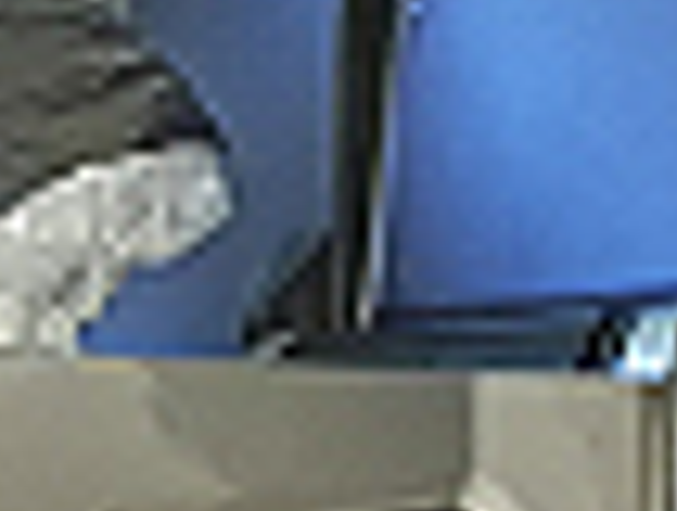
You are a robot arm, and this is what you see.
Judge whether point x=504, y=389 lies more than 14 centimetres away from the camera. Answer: Yep
